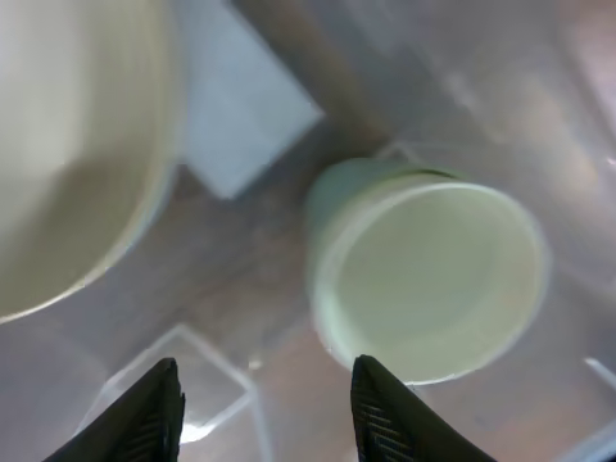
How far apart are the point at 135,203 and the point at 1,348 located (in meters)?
0.170

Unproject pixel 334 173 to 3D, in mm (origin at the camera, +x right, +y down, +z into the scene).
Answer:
(13, -30, 224)

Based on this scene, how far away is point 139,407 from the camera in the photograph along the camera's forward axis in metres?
0.067

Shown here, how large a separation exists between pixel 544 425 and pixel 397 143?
10.10 inches

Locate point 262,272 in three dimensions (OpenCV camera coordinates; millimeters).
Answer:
(-28, 26, 255)

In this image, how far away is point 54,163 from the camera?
193mm

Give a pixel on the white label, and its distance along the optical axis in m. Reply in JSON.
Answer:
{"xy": [243, 109], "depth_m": 0.218}

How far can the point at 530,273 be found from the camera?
5.90 inches

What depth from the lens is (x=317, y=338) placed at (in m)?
0.277

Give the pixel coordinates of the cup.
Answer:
(431, 277)

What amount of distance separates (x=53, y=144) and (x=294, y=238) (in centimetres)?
13.7

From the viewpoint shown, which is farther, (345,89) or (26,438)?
(26,438)

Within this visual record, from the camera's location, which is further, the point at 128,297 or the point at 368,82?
the point at 128,297

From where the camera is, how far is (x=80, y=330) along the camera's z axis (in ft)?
0.819

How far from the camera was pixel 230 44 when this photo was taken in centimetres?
20.7

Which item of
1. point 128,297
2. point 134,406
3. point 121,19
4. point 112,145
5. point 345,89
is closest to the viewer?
point 134,406

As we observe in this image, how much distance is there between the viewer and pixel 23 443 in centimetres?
27.2

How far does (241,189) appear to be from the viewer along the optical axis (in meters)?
0.235

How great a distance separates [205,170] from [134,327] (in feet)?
0.369
